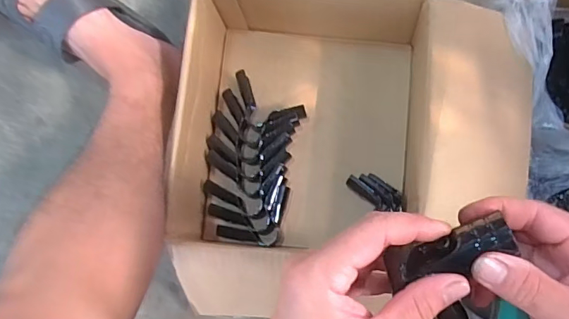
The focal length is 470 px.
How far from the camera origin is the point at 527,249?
11.57 inches

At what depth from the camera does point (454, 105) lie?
51.9 centimetres

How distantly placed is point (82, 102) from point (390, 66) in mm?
440

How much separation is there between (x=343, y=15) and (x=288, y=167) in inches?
8.49

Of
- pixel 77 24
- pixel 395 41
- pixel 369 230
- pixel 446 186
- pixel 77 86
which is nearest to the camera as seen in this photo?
pixel 369 230

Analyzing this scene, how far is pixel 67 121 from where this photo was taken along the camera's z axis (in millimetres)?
725

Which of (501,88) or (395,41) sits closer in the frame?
(501,88)

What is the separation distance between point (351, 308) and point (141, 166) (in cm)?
31.7

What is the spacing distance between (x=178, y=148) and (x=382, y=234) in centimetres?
35.7

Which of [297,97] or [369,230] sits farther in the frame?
[297,97]

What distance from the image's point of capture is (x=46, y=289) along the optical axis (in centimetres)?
36.6

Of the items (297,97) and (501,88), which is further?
(297,97)

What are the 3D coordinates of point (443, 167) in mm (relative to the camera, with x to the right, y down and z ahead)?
(176, 9, 500)

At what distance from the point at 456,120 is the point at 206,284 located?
0.343m

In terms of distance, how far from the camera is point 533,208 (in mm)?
273

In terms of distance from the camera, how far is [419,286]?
0.842 ft

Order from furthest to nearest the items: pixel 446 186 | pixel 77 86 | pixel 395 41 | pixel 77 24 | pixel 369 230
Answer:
pixel 77 86, pixel 395 41, pixel 77 24, pixel 446 186, pixel 369 230

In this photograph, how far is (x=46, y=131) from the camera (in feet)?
2.373

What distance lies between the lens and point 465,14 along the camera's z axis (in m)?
0.546

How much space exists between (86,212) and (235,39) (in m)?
0.360

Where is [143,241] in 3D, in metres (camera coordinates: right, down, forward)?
(-0.126, 0.076, 0.453)

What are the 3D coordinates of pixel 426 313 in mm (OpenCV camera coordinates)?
(80, 87, 252)

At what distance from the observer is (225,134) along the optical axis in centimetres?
66.4
